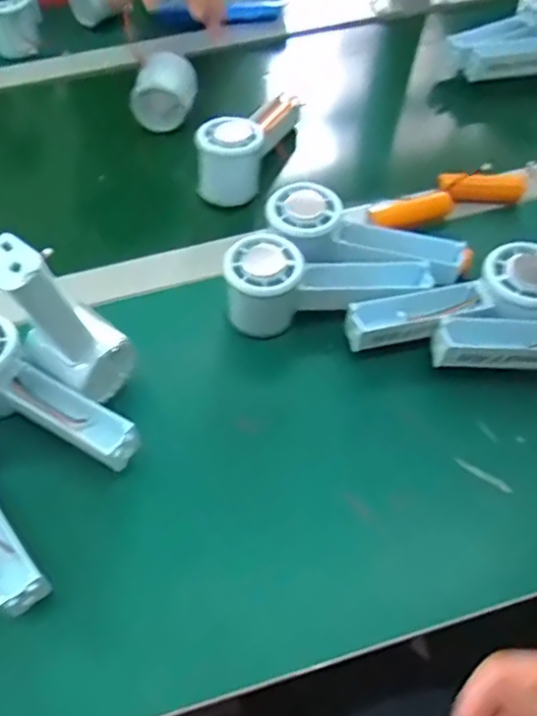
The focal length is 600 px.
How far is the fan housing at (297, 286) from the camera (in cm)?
45.0
